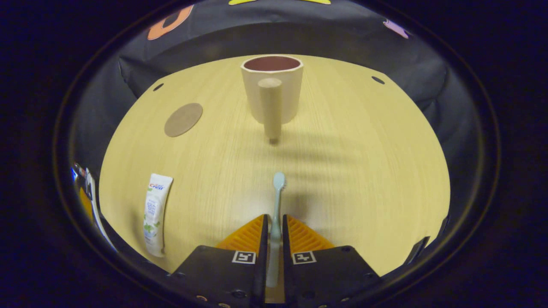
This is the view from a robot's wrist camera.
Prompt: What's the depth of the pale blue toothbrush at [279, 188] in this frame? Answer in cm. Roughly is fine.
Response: 16

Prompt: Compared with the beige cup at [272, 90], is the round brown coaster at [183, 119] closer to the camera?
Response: no

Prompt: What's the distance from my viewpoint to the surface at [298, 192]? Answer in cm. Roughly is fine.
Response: 16

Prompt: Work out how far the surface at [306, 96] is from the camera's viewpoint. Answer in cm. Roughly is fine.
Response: 24

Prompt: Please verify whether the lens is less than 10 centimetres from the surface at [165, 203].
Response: no

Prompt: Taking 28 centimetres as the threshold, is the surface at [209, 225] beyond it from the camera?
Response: no

